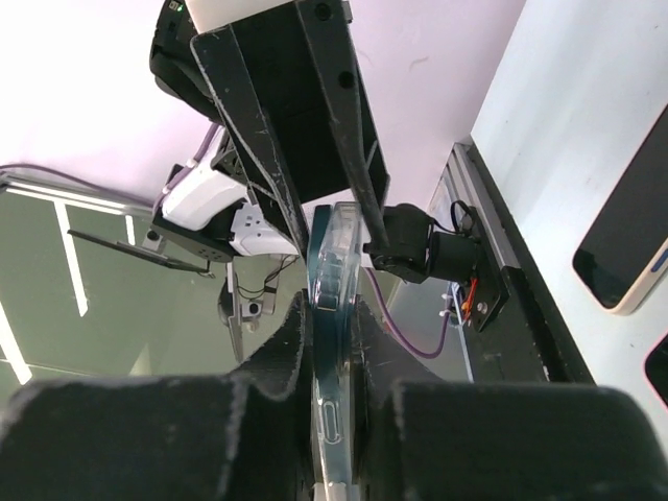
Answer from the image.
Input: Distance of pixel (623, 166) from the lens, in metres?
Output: 0.319 metres
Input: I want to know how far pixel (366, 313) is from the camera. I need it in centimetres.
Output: 11.9 centimetres
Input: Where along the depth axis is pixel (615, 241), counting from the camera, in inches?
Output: 11.6 inches
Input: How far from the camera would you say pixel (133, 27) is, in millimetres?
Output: 678 millimetres
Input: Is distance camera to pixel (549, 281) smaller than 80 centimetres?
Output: yes
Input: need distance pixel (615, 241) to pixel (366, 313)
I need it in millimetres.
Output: 263 millimetres
